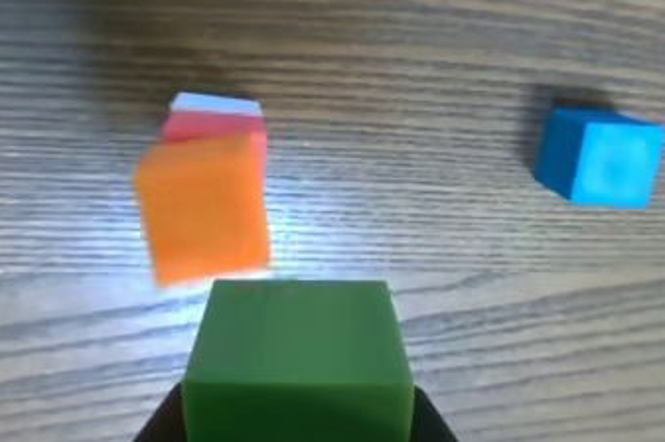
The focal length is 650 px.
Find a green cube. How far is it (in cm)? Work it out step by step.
Location: (300, 375)
Endpoints: (186, 416), (409, 419)
Span in pixels = sqrt((409 - 186)**2 + (419 - 416)**2) = 223 px
Actual span ~ 2.6 cm
Depth = focal length * actual span / span in pixels = 650 * 2.6 / 223 = 7.6 cm
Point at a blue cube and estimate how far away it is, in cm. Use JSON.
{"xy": [602, 147], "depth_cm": 19.5}
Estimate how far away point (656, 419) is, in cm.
26.4
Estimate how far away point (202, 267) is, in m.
0.142
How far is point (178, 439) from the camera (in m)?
0.074
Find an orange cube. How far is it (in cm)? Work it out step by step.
Location: (200, 176)
Endpoints: (143, 218), (263, 196)
Span in pixels = sqrt((263 - 143)**2 + (218 - 196)**2) = 122 px
Actual span ~ 2.6 cm
Depth = focal length * actual span / span in pixels = 650 * 2.6 / 122 = 13.9 cm
